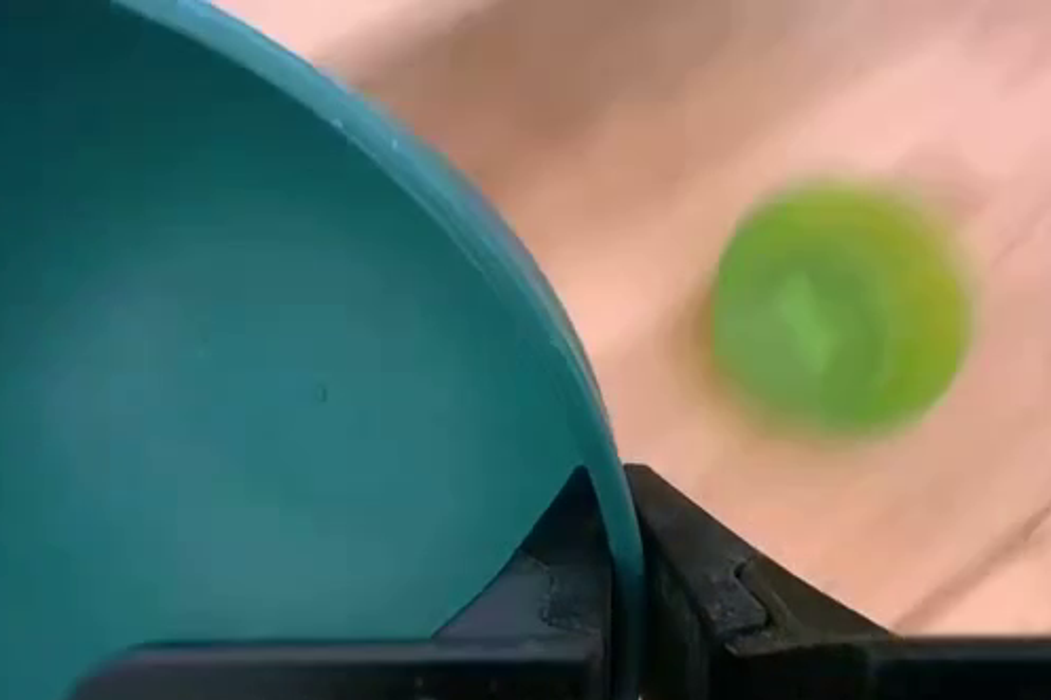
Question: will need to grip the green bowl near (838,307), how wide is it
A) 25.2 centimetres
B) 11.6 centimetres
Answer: B) 11.6 centimetres

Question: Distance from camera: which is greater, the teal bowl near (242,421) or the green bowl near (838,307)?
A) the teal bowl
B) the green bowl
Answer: B) the green bowl

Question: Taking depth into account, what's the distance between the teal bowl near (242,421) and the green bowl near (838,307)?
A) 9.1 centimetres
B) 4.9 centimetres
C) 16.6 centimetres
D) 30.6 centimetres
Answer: D) 30.6 centimetres

